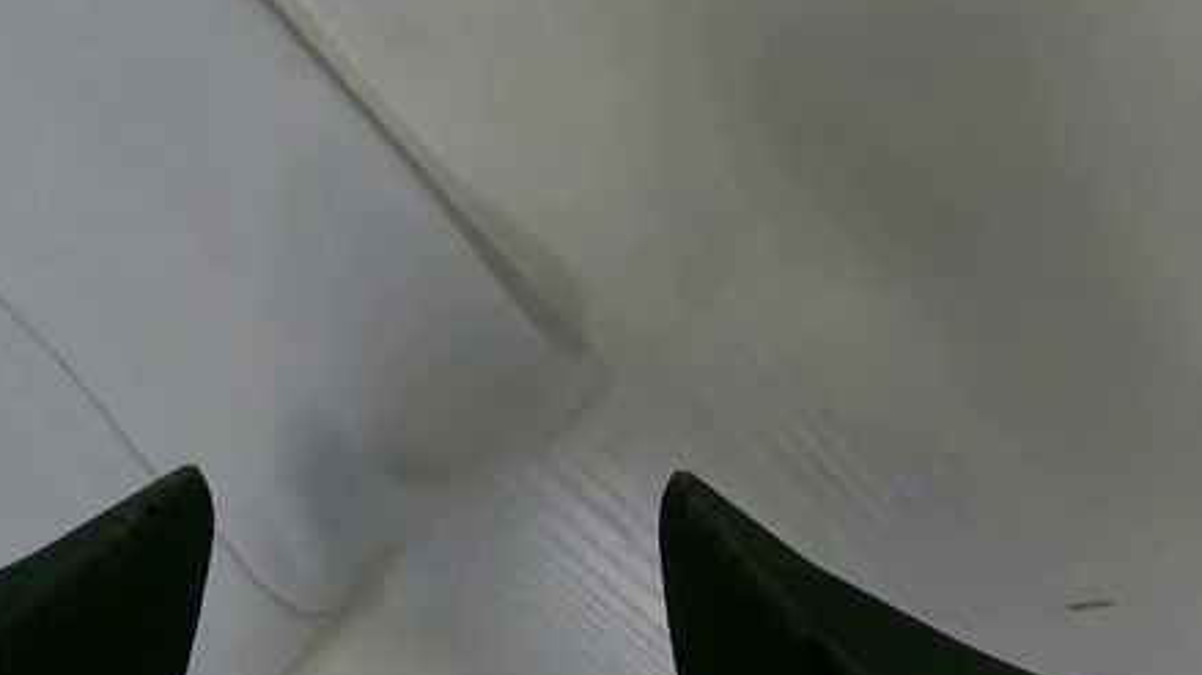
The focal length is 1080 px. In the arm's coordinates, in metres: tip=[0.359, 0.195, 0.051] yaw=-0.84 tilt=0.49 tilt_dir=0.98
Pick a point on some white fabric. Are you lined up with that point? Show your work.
White fabric: at (135, 253)
Where the gripper would land: (470, 384)
Gap right in the image ≈ -0.057 m
Gap up in the image ≈ 0.022 m
Image right, in the arm's axes = (cos(yaw), sin(yaw)) = (cos(-0.84), sin(-0.84)) = (0.667, -0.745)
Image up, in the arm's axes = (-sin(yaw), cos(yaw)) = (0.745, 0.667)
Move = gap right × image right + gap up × image up = -0.057 × (0.667, -0.745) + 0.022 × (0.745, 0.667) = (-0.022, 0.057) m
New position = tip + move = (0.359, 0.195) + (-0.022, 0.057) = (0.337, 0.252) m
Length of the move = √((-0.022)² + 0.057²) = 0.061 m
Lined up (within 0.02 m)? 0.061 ≥ 0.02, so no
